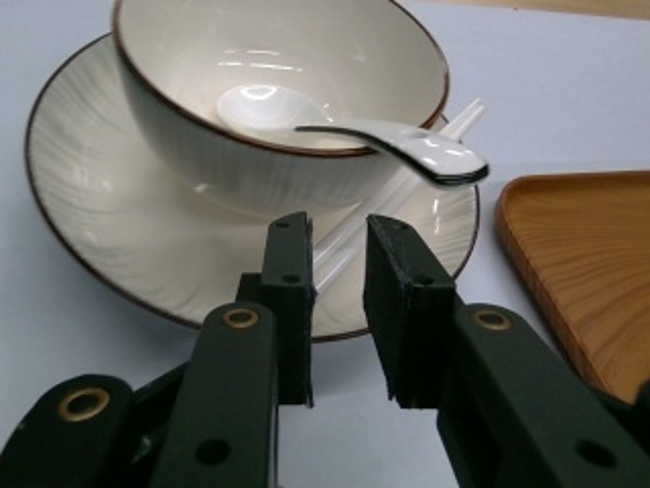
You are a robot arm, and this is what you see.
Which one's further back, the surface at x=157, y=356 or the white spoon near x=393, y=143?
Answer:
The farther one is the surface at x=157, y=356.
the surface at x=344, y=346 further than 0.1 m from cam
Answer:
yep
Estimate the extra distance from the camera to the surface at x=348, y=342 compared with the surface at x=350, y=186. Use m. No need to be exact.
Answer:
Estimated 0.03 m.
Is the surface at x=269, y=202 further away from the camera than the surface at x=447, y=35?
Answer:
nope
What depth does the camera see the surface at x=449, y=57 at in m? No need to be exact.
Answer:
Close to 0.32 m.
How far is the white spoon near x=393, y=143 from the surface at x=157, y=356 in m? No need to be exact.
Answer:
I'd say 0.10 m.
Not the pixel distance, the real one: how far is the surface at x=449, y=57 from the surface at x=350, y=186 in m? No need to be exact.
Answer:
Straight line: 0.23 m.
